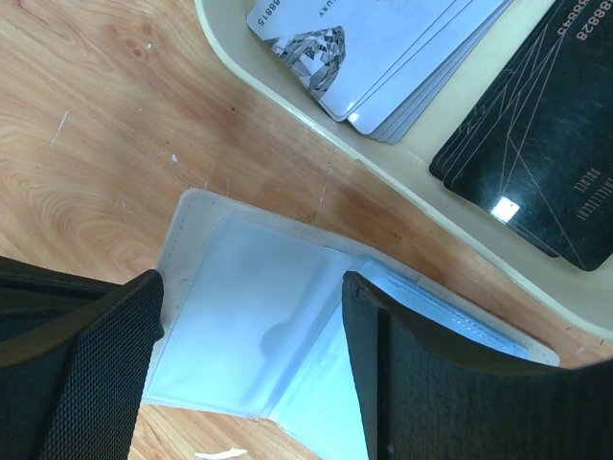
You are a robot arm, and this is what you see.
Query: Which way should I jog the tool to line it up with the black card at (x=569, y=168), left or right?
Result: right
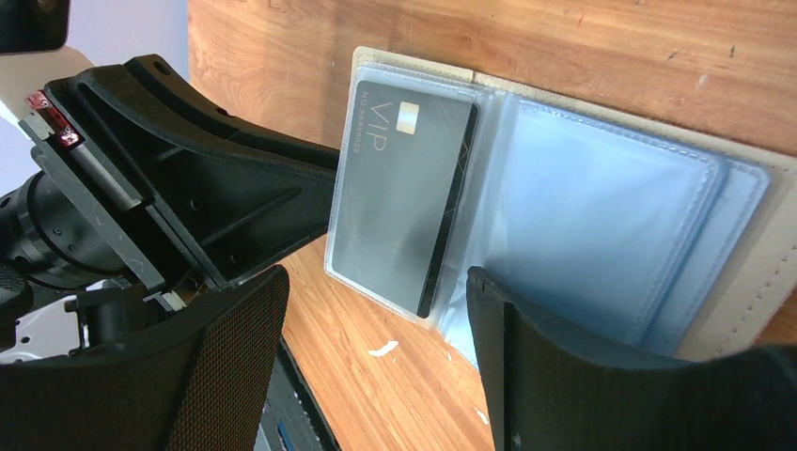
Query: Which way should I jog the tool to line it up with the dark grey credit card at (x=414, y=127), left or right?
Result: right
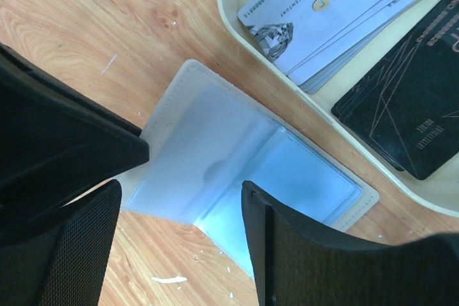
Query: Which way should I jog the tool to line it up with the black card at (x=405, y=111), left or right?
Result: right
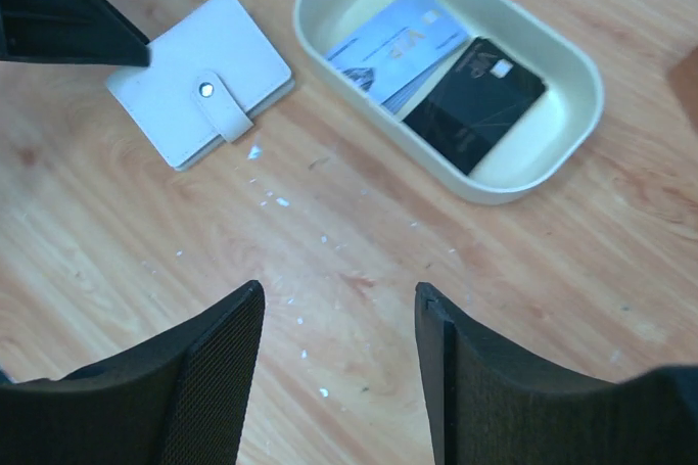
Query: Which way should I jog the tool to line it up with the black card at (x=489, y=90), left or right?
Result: right
